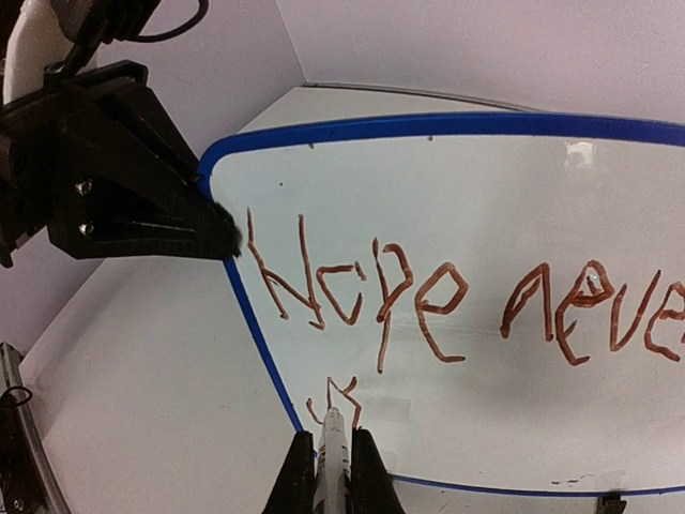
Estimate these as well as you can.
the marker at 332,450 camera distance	9 centimeters
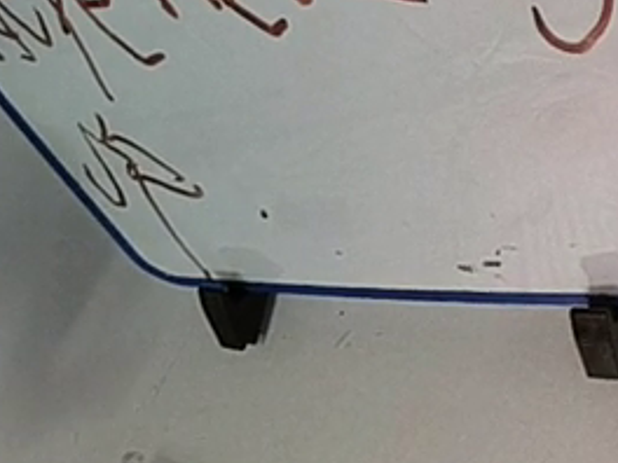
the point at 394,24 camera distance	19 centimeters
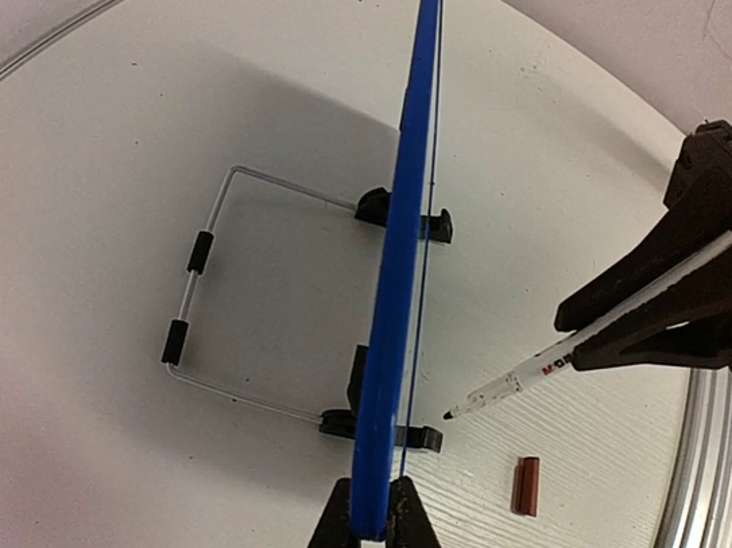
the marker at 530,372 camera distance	15 centimeters
